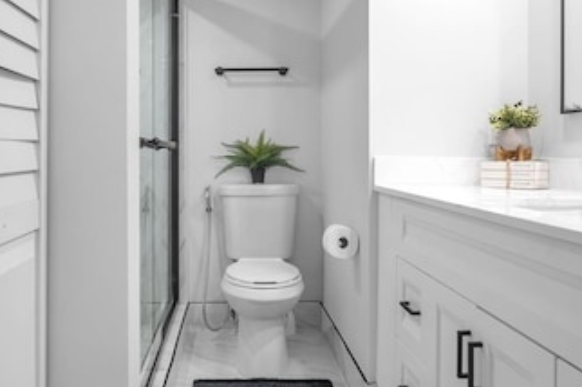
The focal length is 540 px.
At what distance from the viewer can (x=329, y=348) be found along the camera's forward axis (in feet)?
9.50

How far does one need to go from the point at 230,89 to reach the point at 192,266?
108 cm

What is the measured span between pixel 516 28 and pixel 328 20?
3.69 feet

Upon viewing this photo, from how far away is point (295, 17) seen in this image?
316cm

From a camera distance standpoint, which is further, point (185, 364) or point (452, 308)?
point (185, 364)

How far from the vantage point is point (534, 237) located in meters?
1.03

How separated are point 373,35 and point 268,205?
4.00 ft

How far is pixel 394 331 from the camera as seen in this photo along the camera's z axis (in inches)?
73.2

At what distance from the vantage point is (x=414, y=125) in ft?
6.87

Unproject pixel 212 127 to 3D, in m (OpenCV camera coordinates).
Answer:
(-0.48, -0.40, 3.15)

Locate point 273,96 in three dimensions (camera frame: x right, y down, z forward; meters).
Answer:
(-0.11, -0.58, 3.18)

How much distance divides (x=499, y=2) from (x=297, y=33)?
4.38 ft

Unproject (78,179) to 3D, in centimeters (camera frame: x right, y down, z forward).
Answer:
(-53, -4, 128)

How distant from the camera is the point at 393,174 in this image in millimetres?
2064

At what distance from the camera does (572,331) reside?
0.94 meters

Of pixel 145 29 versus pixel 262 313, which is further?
pixel 262 313

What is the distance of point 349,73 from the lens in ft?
7.92

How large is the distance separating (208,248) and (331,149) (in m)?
0.96

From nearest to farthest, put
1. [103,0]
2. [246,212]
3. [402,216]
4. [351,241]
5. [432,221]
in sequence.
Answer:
[103,0] → [432,221] → [402,216] → [351,241] → [246,212]

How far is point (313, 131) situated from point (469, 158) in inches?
49.2

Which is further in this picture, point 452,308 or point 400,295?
point 400,295

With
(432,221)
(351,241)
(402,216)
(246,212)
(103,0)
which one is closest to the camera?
(103,0)

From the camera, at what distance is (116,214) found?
130cm
